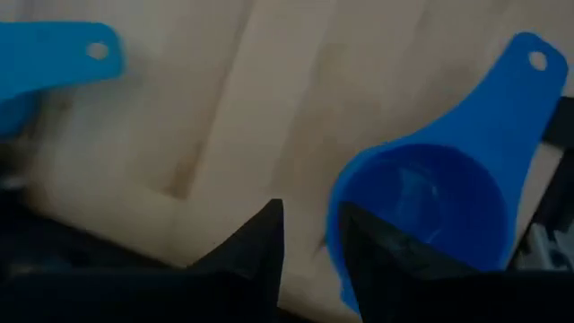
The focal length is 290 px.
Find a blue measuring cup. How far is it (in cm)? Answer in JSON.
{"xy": [435, 180], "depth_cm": 15.2}
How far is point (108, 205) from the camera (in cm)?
19.4
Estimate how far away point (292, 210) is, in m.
0.18
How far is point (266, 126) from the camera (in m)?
0.18
